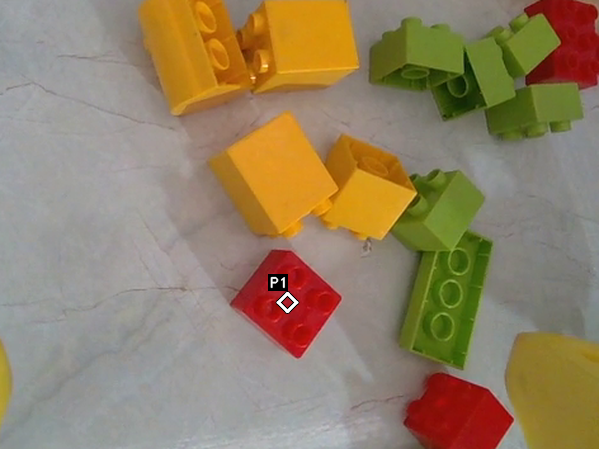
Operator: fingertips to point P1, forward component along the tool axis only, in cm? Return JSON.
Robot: {"value_cm": 8.8}
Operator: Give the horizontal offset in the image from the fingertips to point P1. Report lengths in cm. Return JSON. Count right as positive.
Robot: {"right_cm": 1.3}
